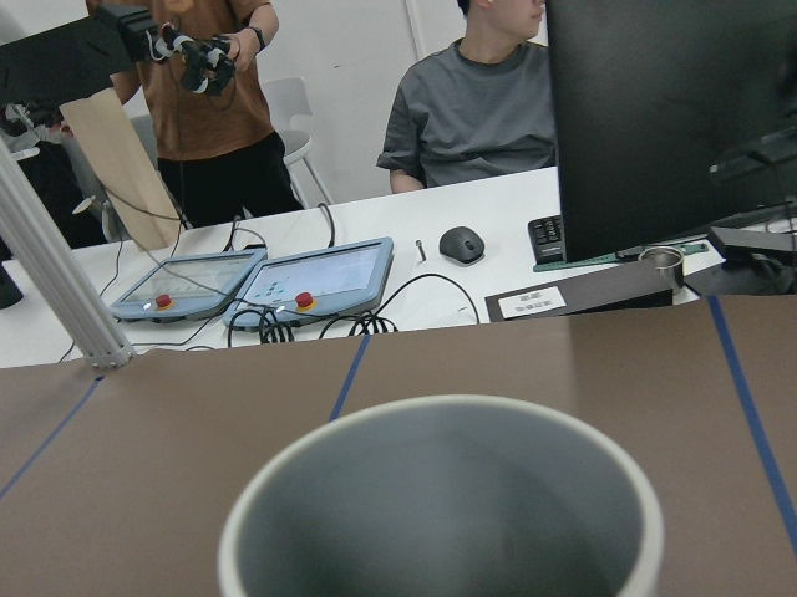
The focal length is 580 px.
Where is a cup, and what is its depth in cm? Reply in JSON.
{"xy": [441, 496], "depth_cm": 15.9}
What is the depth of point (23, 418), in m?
0.805
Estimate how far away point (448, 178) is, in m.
1.472
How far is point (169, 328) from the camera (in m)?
1.126
